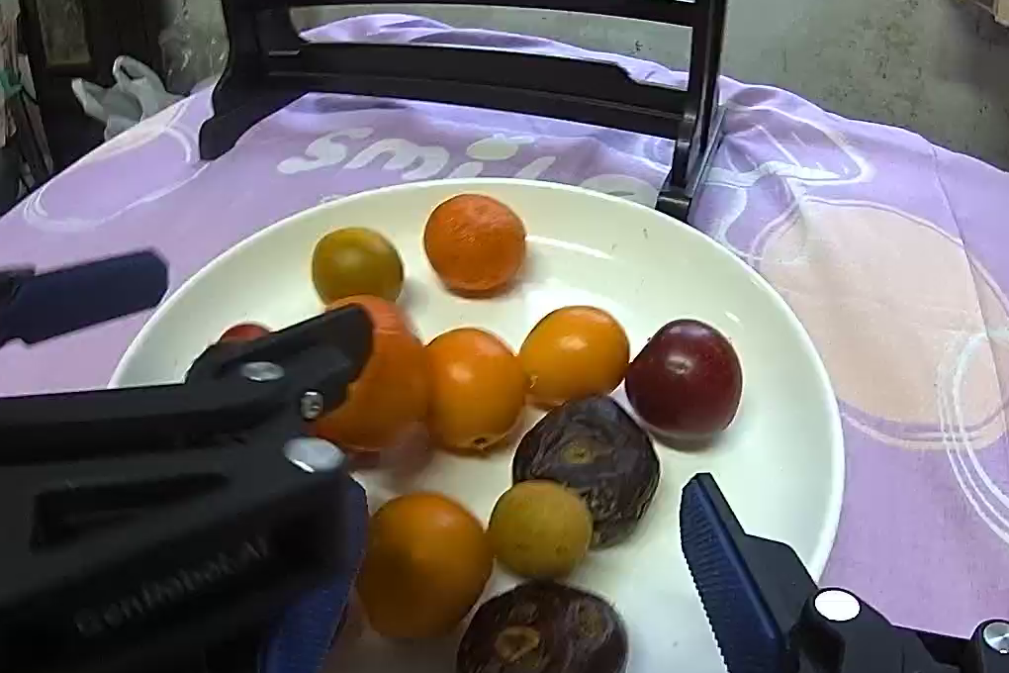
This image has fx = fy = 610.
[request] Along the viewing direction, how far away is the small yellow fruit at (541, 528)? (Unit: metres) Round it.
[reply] Depth: 0.14 metres.
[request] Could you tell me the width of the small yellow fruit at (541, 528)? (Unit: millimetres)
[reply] Around 26 millimetres across.
